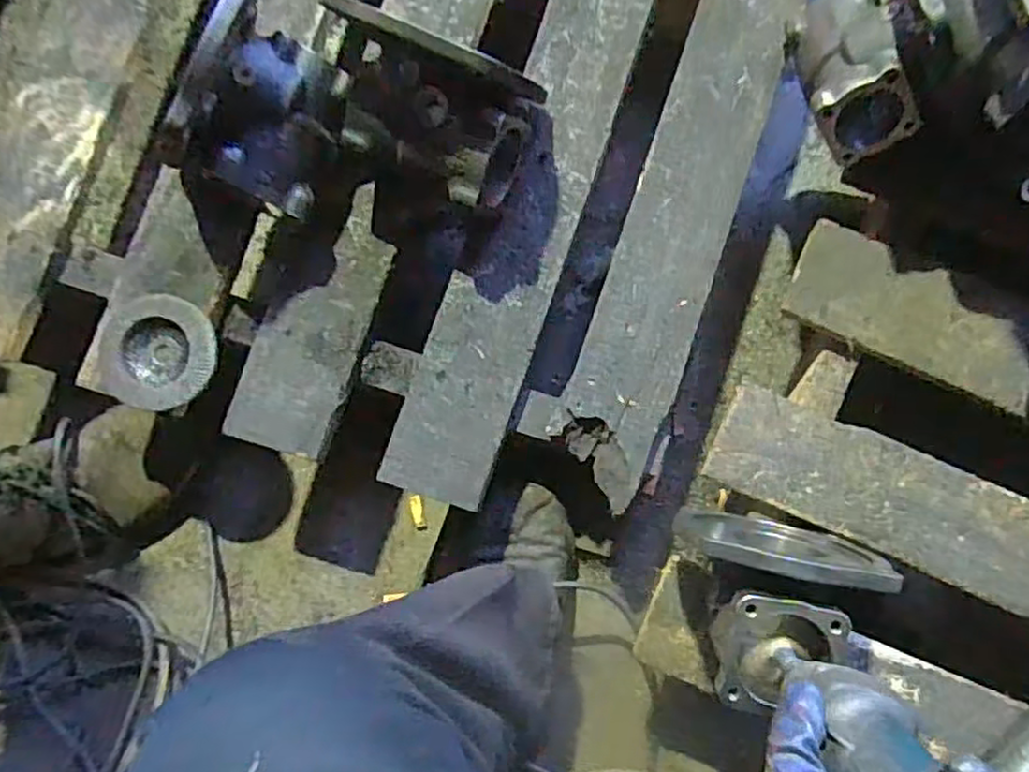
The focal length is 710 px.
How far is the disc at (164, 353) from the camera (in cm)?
59.9
